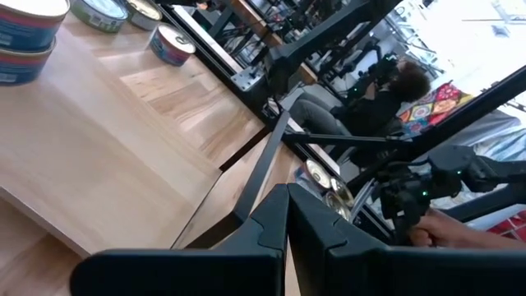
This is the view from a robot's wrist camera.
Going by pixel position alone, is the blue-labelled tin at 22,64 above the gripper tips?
Yes.

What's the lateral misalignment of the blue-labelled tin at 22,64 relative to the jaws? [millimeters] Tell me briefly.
Roughly 229mm left.

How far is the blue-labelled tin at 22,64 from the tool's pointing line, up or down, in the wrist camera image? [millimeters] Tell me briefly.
Shift 47mm up to line up.

